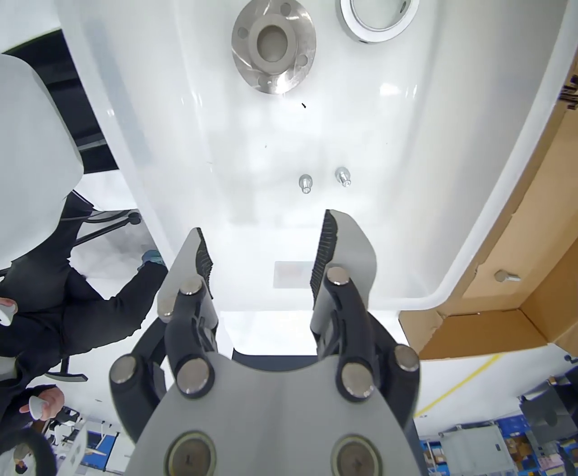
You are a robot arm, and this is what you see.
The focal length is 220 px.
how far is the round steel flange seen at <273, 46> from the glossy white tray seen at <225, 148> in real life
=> Approximately 8.6 centimetres.
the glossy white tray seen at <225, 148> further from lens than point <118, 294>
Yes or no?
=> No.
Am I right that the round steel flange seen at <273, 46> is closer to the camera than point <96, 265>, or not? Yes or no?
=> Yes.
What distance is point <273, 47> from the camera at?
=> Close to 13.1 centimetres.
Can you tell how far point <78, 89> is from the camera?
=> 47.1 centimetres or so.
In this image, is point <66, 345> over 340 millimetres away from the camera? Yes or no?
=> Yes.
